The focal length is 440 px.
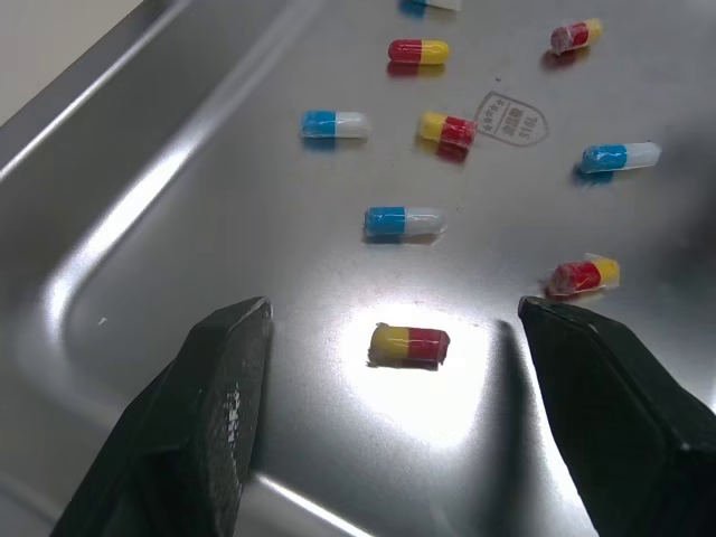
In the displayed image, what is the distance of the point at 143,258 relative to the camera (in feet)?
0.37

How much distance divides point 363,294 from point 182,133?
0.07 m

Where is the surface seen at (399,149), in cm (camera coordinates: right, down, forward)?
(1.2, -3.6, 13.2)

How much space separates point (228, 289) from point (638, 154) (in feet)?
0.40

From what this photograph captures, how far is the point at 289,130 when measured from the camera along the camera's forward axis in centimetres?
13.3

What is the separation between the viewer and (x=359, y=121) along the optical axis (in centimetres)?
13.0

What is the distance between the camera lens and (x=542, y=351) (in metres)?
0.10

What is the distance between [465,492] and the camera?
94mm

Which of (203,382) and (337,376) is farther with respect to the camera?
(337,376)

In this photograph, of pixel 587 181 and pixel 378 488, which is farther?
pixel 587 181

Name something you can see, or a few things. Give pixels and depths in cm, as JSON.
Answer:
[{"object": "red-yellow capsule", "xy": [408, 342], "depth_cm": 10.2}]

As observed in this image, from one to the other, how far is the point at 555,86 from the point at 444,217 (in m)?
0.07

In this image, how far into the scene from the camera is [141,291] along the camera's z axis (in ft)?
0.35

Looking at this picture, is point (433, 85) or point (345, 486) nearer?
point (345, 486)

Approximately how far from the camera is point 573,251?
118 mm

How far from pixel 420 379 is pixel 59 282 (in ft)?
0.30

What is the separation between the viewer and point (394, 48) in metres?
0.14

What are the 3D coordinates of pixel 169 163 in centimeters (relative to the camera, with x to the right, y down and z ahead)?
(-5.4, -3.0, 12.4)
